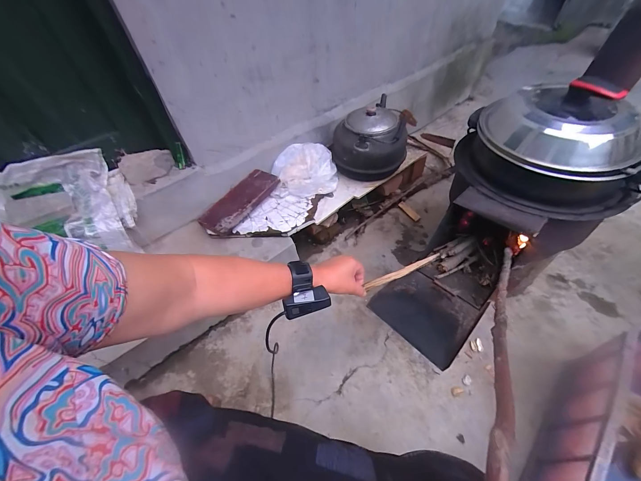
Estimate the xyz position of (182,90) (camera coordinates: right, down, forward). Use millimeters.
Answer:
(-365, -397, 723)

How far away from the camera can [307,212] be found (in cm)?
89.4

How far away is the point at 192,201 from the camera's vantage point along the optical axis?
0.889m

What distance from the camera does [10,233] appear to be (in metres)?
0.182

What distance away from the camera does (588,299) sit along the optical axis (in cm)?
83.4

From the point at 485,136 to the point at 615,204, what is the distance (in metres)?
0.302

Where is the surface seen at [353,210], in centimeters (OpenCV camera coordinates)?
(13.2, -12.0, 110.0)

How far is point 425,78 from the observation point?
1.258 m

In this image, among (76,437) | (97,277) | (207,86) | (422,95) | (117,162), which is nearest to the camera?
(76,437)

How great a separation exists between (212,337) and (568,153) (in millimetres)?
1021

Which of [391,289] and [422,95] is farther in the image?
[422,95]

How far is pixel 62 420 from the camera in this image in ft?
0.571

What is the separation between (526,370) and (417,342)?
17.98 inches

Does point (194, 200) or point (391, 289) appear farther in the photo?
point (194, 200)

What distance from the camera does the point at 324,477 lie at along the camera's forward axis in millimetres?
253

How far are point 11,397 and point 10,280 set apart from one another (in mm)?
68

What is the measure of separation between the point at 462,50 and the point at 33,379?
1809 millimetres

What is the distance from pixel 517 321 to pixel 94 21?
131.4 centimetres

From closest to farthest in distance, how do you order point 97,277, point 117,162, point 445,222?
point 97,277
point 445,222
point 117,162

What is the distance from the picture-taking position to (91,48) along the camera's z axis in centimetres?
63.0

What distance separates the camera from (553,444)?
56.6 centimetres

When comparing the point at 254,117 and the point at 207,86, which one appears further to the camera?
the point at 254,117

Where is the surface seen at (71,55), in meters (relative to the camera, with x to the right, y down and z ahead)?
(-0.581, -0.431, 0.637)
